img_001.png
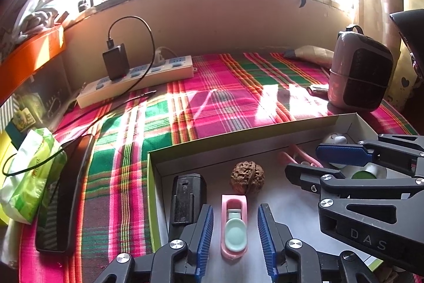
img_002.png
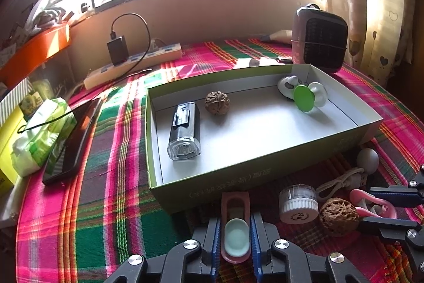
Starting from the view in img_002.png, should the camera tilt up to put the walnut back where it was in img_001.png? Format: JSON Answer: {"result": "yes"}
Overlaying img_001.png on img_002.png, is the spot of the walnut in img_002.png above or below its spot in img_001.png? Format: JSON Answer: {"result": "above"}
